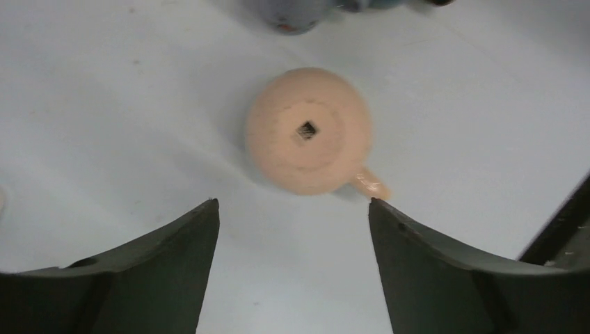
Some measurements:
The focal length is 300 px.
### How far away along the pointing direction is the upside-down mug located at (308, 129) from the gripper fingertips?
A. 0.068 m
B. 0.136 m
A

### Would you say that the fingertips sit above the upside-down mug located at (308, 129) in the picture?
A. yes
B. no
B

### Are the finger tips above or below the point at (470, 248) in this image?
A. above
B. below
A

